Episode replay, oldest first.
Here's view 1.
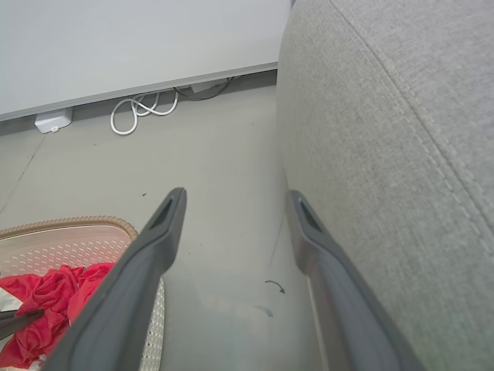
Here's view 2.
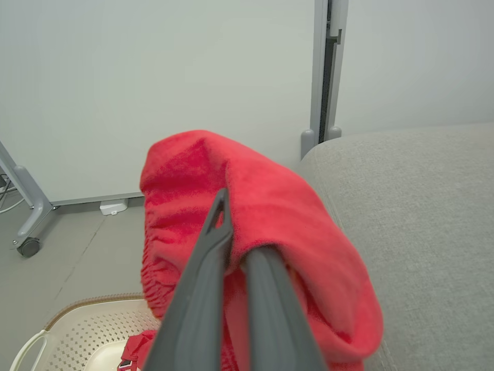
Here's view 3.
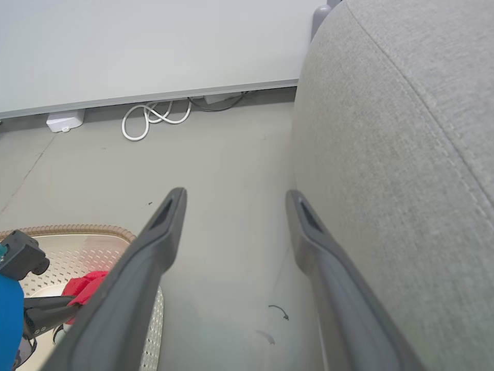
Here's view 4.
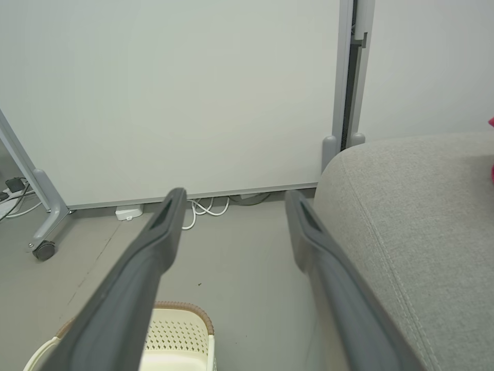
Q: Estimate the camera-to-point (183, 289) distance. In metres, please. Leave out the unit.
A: 0.649
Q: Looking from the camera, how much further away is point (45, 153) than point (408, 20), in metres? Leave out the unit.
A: 0.199
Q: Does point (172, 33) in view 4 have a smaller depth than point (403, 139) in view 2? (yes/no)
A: no
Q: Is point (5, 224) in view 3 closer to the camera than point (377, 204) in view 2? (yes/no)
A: no
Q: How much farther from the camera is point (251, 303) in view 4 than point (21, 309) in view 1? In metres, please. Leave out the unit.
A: 0.302
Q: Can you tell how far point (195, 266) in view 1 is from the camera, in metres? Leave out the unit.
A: 0.432
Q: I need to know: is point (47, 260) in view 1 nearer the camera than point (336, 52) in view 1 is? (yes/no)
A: no
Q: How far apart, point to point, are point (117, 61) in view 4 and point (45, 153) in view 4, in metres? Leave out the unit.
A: 0.408
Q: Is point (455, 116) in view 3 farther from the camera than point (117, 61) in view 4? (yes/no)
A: no
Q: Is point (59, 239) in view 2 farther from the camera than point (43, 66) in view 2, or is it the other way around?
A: point (59, 239) in view 2
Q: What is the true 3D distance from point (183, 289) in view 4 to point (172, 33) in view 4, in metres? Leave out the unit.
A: 0.635
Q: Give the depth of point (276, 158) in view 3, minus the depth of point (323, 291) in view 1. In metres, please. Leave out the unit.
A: 0.514
